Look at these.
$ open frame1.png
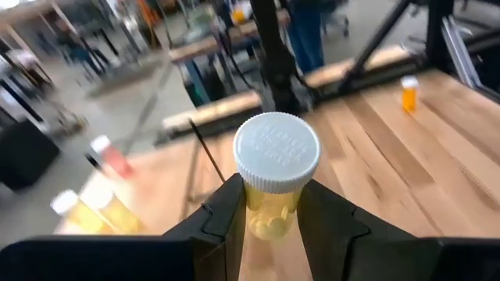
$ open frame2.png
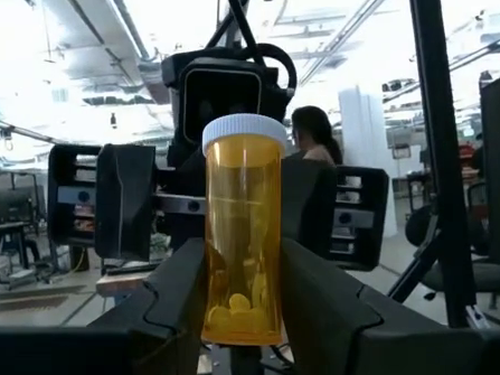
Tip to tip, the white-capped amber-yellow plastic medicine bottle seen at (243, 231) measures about sixty-one millimetres.
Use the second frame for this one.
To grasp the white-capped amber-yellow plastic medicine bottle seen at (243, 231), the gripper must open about twenty millimetres.
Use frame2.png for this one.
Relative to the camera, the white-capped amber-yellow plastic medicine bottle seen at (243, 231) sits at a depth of ninety-five millimetres.
